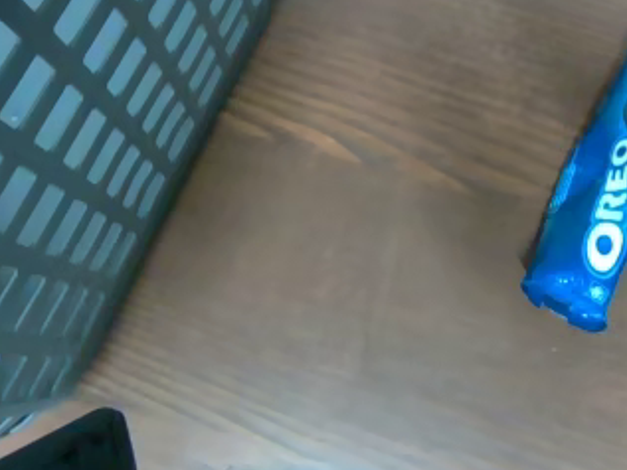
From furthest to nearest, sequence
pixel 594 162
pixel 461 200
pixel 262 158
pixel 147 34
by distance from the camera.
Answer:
pixel 262 158, pixel 461 200, pixel 594 162, pixel 147 34

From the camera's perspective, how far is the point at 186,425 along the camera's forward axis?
403 millimetres

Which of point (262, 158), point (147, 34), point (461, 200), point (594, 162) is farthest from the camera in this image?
point (262, 158)

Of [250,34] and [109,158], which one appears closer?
[109,158]

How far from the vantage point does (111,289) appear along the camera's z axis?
0.40 meters

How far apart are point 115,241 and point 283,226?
10.1 centimetres

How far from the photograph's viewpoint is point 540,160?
40.3 centimetres

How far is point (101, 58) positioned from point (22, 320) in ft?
0.40

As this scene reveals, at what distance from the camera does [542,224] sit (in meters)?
0.39

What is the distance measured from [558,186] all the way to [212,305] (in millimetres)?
231

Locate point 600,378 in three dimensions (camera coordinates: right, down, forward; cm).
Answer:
(17.1, 8.7, 36.3)

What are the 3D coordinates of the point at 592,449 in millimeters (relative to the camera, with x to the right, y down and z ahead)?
(162, 126, 355)

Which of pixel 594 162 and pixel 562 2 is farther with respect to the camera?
pixel 562 2

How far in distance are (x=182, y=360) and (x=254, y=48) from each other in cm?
21.5

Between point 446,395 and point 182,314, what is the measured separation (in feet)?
0.56

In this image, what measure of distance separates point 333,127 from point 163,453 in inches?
8.91

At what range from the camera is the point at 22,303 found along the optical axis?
30.9cm

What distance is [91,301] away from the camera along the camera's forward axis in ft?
1.24

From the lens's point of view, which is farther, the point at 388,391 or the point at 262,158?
the point at 262,158

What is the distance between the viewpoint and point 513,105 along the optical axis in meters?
0.42

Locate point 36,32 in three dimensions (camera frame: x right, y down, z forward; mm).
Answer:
(-94, -70, 240)

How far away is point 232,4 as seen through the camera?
14.98 inches

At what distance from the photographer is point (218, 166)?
0.44 m
